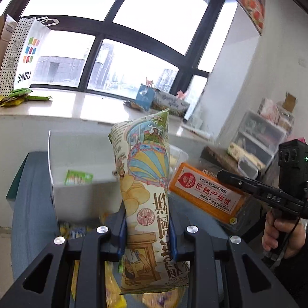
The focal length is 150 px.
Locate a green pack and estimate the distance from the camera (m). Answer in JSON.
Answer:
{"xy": [78, 177], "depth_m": 0.354}

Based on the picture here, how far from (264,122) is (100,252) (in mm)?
1064

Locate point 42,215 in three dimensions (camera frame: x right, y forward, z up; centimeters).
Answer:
(-24.3, 22.7, -13.0)

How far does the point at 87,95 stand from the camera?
753 millimetres

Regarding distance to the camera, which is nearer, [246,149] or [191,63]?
[246,149]

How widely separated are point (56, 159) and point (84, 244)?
39.1 cm

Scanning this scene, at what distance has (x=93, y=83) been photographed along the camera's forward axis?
0.860 m

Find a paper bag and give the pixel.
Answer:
(24,52)

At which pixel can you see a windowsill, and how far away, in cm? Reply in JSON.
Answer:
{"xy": [67, 104], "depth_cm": 50.3}

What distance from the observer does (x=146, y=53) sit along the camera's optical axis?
891 millimetres

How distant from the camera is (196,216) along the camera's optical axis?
0.429m

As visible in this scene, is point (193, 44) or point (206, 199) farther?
point (193, 44)

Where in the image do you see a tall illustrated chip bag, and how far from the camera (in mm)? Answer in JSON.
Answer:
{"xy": [147, 171], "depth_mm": 103}

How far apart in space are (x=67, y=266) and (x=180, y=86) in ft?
4.175

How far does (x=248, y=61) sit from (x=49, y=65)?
125.3 centimetres

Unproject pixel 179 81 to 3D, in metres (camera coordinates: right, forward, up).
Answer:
(0.216, 1.100, 0.608)

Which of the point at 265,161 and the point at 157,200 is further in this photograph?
the point at 265,161

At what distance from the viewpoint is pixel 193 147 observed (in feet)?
2.542

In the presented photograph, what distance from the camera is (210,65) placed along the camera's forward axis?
0.950 m

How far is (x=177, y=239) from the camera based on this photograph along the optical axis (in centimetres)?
7.0

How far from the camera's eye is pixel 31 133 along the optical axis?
1.131ft
